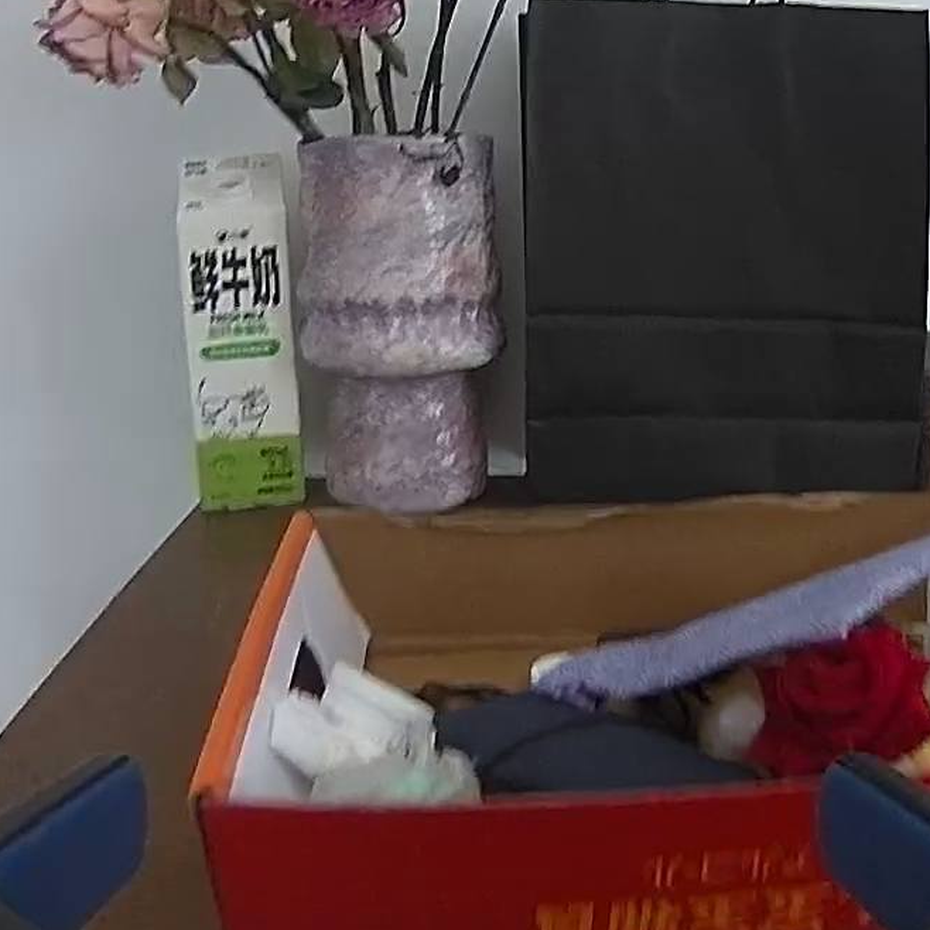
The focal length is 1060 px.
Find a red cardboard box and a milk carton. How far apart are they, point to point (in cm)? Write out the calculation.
Red cardboard box: pixel (636, 901), depth ≈ 27.3 cm
Milk carton: pixel (240, 356), depth ≈ 67.9 cm
Difference across the image ≈ 28.7 cm
Depth difference = 67.9 - 27.3 = 40.6 cm
Distance = √(difference across the image² + depth difference²) = √(28.7² + 40.6²) = 49.7 cm
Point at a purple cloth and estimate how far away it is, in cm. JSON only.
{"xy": [749, 632], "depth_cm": 32.5}
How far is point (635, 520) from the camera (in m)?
0.480
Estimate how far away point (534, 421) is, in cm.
66.3
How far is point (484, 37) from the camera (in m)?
0.677
